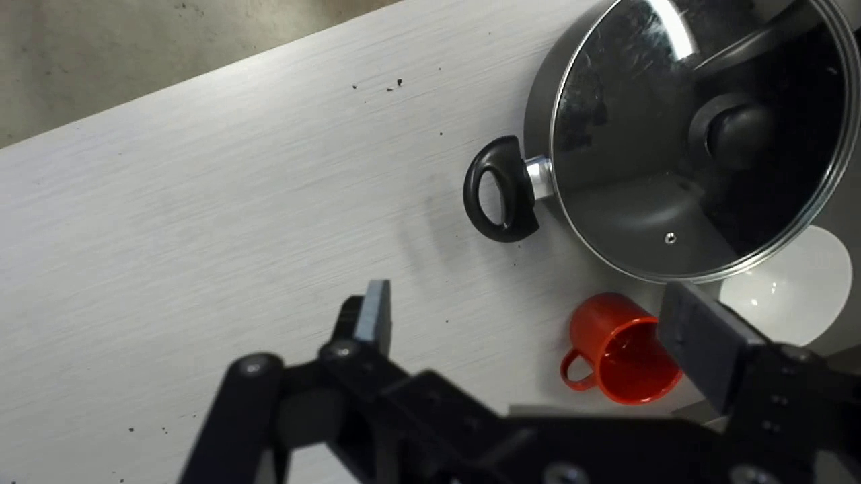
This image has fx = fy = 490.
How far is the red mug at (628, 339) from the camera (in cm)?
51.5
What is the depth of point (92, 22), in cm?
120.1
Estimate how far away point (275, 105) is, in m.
0.451
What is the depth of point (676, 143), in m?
0.380
